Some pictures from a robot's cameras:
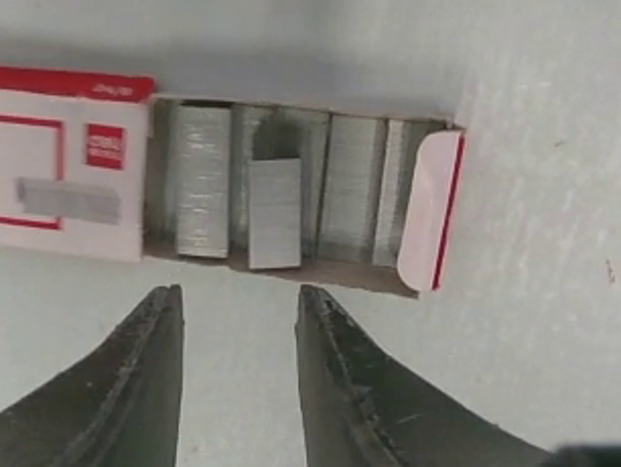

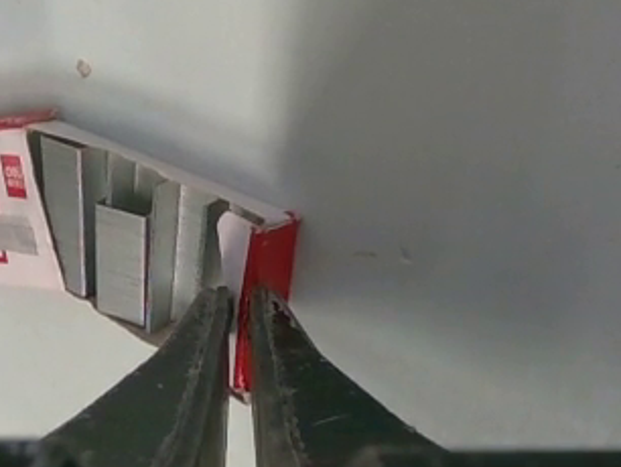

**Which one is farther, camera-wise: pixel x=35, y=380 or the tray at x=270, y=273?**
pixel x=35, y=380

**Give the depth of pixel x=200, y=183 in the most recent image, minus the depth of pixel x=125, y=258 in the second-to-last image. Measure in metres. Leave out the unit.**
-0.037

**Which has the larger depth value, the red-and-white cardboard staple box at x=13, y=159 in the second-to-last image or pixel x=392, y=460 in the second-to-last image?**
red-and-white cardboard staple box at x=13, y=159 in the second-to-last image

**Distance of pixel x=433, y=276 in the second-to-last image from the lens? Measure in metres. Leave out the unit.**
0.185

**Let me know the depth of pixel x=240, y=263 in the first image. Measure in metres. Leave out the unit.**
0.189

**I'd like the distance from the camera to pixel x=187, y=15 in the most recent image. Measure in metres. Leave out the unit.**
0.144

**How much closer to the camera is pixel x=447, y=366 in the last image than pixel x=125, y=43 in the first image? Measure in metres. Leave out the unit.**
0.043

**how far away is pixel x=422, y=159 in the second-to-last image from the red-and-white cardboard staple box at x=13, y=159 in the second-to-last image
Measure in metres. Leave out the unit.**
0.095

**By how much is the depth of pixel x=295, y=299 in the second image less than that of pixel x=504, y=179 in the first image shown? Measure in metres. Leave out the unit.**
0.033

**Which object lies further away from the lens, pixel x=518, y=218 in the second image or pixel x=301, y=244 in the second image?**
pixel x=301, y=244 in the second image

